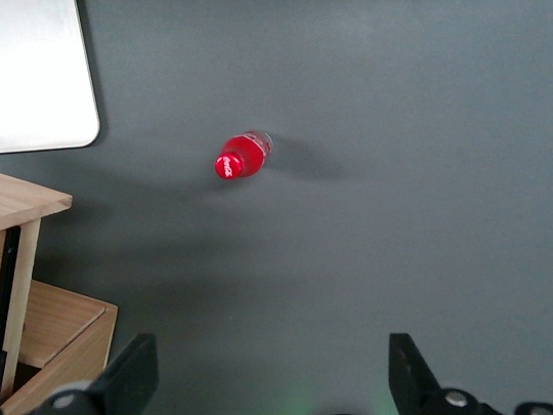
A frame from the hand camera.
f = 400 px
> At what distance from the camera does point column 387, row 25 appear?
Maybe 53.4 centimeters.
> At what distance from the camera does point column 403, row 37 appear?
Maybe 53.6 centimeters.
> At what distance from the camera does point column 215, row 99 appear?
Maybe 57.8 centimeters.
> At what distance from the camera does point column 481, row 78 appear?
Maybe 54.1 centimeters.
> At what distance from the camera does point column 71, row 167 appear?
Maybe 62.3 centimeters.
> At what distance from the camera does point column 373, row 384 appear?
Maybe 68.0 centimeters.
